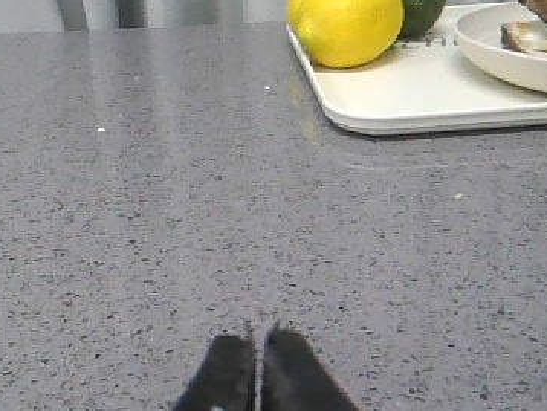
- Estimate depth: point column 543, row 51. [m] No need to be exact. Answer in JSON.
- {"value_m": 0.48}
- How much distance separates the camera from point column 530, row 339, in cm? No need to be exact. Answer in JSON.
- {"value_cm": 25}
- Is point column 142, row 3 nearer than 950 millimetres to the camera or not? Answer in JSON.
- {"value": true}
